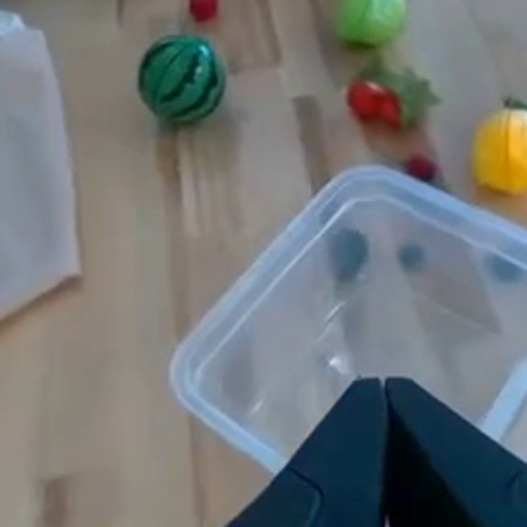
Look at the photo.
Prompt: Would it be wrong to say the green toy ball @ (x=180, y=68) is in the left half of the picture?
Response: no

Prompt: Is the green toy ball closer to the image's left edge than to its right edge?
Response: yes

